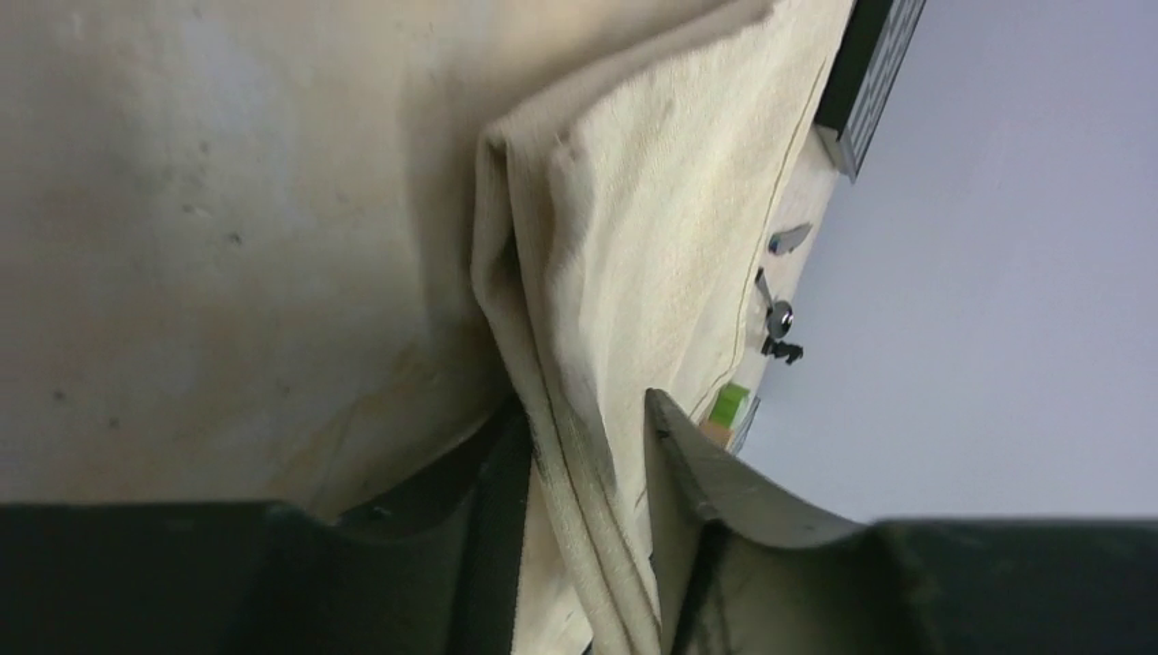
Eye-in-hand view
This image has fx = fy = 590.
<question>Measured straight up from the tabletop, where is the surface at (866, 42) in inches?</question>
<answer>0.6 inches.</answer>
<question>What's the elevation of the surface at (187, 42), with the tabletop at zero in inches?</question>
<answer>0.0 inches.</answer>
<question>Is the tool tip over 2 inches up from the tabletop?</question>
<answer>Nope.</answer>
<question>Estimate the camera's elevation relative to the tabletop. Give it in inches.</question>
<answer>2.6 inches.</answer>
